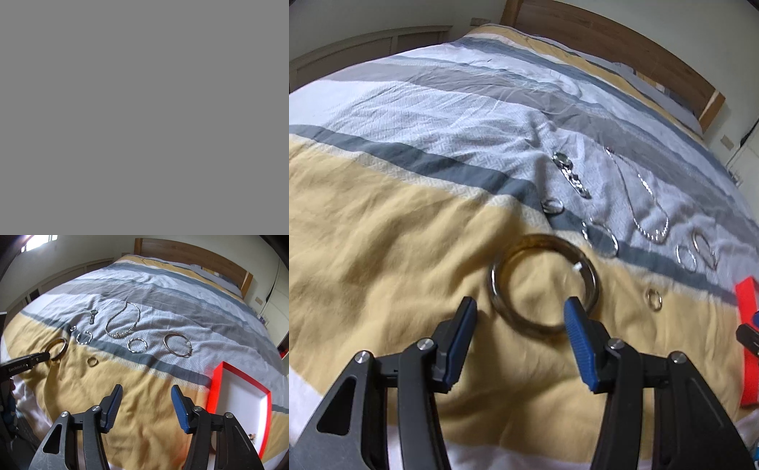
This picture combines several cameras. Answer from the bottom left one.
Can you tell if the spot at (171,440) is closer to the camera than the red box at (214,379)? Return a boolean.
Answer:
True
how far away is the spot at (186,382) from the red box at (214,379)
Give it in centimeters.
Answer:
My estimate is 6.0 cm.
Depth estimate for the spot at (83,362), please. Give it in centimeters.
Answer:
Its depth is about 18.4 cm.
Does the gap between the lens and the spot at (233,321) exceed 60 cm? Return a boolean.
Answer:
False
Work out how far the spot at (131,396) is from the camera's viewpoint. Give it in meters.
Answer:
I'd estimate 0.158 m.
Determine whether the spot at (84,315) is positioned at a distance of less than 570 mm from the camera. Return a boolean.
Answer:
True
